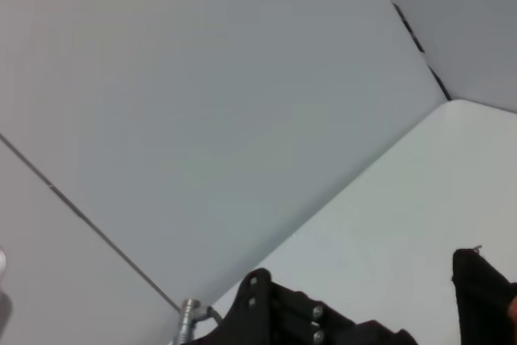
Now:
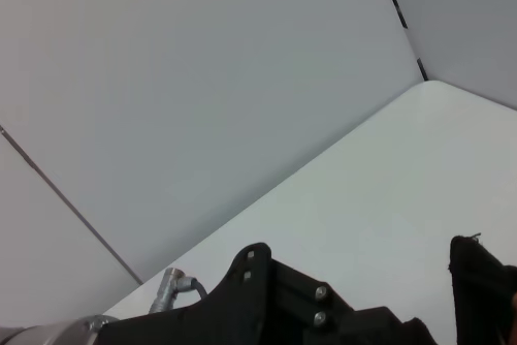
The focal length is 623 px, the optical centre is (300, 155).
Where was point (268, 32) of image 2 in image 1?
[289, 68]
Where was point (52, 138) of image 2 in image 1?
[93, 188]
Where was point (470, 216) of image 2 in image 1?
[500, 228]
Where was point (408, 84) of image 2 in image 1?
[431, 105]
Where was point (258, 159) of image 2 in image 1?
[291, 192]
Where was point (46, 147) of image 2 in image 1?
[89, 196]
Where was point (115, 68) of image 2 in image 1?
[147, 116]
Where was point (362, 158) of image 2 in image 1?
[392, 182]
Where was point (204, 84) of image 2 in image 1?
[232, 123]
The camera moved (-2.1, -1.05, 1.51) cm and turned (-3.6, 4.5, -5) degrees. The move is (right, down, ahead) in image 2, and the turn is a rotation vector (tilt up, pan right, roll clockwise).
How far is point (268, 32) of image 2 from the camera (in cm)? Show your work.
Match in image 1: (289, 68)
Lens distortion: small
Without the rotation = (289, 68) rotated by (3.6, -4.5, 5) degrees = (249, 24)
Shift in x = 249 - 268 = -19 px
Pixels from centre = 249 - 300 = -51 px
Depth = (focal length * move right - pixels from centre * move ahead) / shift = (623 * (-2.1) - (-51) * 1.51) / (-19) = (-1308.3 - (-77.01)) / (-19) = -1231.29 / (-19) = 64.8 cm
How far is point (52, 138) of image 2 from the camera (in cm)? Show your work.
Match in image 1: (93, 188)
Lens distortion: small
Without the rotation = (93, 188) rotated by (3.6, -4.5, 5) degrees = (37, 128)
Shift in x = 37 - 52 = -15 px
Pixels from centre = 37 - 300 = -263 px
Depth = (focal length * move right - pixels from centre * move ahead) / shift = (623 * (-2.1) - (-263) * 1.51) / (-15) = (-1308.3 - (-397.13)) / (-15) = -911.17 / (-15) = 60.7 cm
